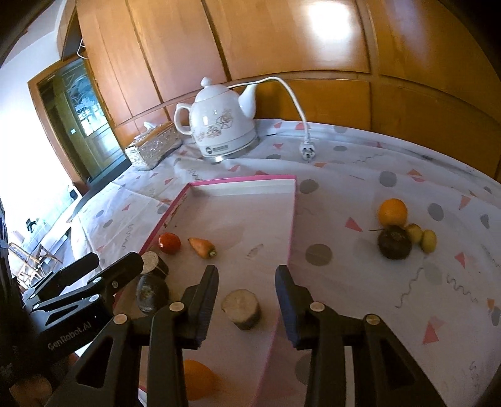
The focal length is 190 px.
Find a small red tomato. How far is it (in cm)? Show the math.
Location: (169, 243)
Edge pixels: (169, 232), (169, 254)
Apparent span = 254 - 232 = 22 px
Actual span ≈ 2.9 cm
Depth = focal length × actual span / apparent span = 190 × 2.9 / 22 = 25.0 cm
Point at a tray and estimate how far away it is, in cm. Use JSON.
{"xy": [232, 212], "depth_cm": 27.7}
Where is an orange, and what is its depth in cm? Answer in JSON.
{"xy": [392, 212], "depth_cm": 17.8}
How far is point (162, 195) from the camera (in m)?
0.38
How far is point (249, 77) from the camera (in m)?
0.41
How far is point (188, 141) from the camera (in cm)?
59.8
